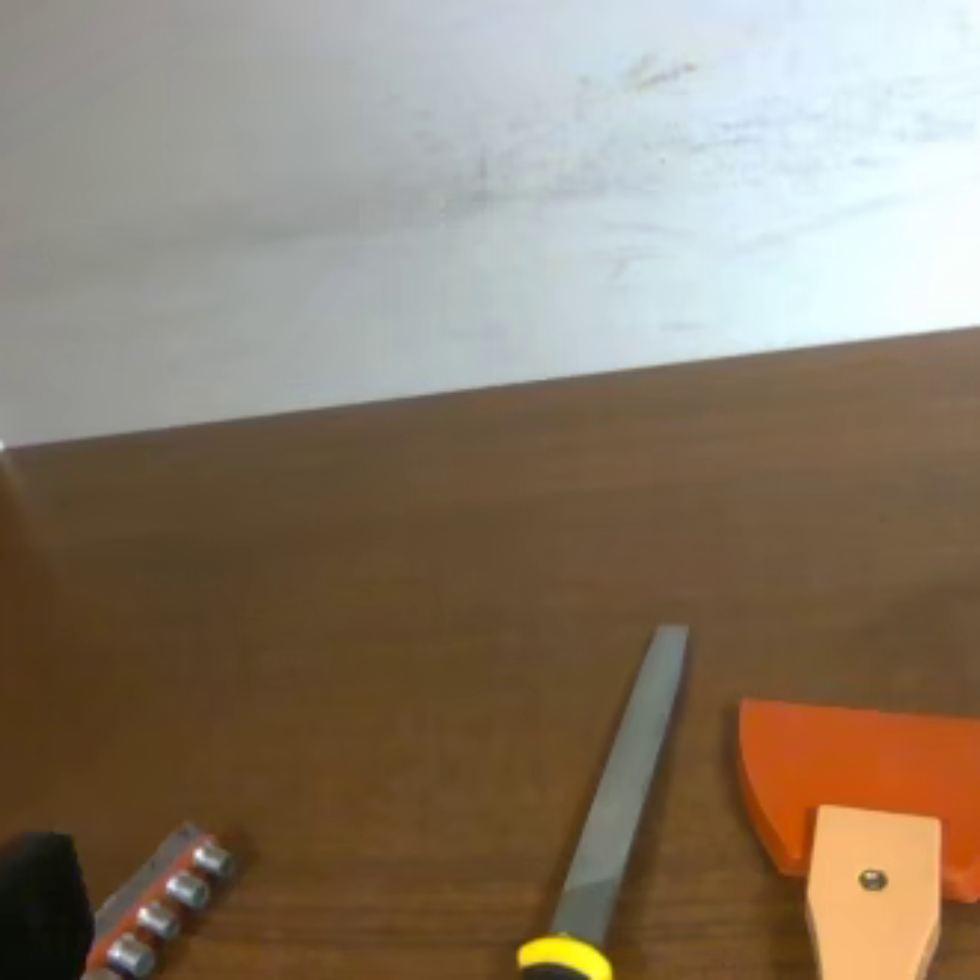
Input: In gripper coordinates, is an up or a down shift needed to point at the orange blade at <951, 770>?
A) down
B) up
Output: A
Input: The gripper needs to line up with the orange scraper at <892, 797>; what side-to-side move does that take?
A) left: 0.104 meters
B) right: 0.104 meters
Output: B
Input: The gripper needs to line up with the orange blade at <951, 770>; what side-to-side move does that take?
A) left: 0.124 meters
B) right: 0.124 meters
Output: B
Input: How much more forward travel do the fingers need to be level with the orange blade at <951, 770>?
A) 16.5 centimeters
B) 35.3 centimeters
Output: A
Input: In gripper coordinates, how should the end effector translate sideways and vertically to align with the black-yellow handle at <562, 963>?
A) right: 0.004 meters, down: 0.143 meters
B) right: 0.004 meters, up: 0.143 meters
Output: A
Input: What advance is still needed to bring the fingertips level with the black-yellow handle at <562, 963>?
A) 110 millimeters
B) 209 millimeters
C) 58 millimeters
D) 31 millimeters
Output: A
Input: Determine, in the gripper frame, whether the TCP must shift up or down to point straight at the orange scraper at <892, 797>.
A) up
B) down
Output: B
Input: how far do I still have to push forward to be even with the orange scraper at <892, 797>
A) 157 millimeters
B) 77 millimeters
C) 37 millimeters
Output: A
